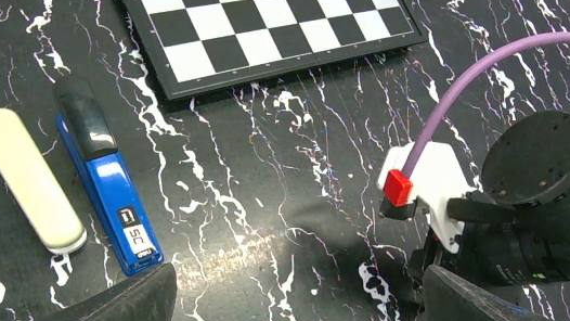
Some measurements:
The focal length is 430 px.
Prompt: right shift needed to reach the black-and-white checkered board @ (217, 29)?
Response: No.

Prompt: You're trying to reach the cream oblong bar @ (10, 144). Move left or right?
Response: Left.

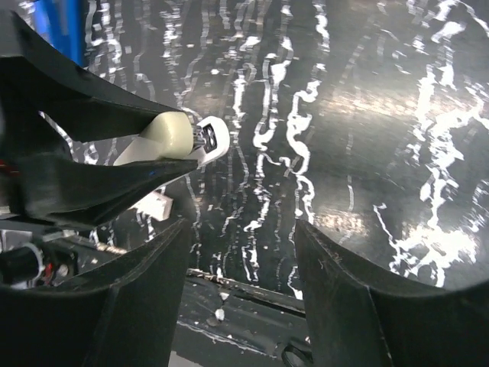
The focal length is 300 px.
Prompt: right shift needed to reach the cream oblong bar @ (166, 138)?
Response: No.

